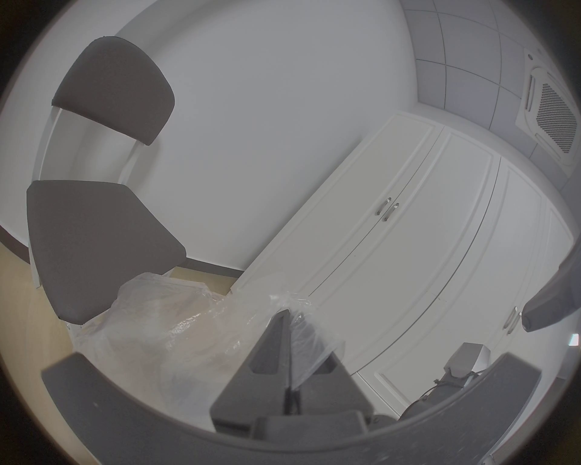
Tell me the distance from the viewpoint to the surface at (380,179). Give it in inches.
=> 28 in
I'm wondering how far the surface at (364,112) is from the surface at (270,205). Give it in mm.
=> 1012 mm
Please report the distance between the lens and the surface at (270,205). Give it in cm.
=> 103 cm
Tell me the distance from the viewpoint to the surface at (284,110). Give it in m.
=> 0.67 m
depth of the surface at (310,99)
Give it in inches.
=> 27 in
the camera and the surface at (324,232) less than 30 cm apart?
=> No
